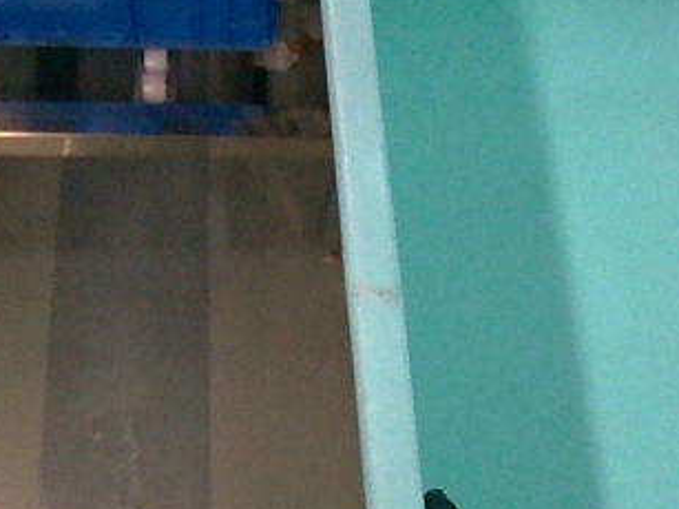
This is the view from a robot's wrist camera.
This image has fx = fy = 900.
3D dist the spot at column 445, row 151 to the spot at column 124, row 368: 0.872m
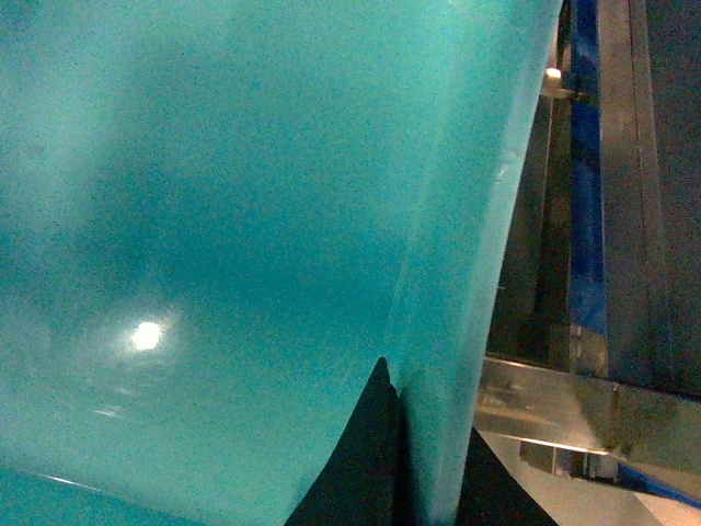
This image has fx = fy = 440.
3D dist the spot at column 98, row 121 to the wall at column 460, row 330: 0.168m
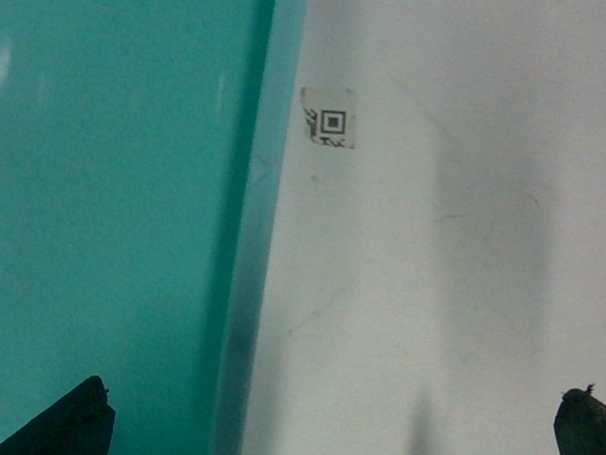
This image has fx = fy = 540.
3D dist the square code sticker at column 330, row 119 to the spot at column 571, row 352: 0.106m
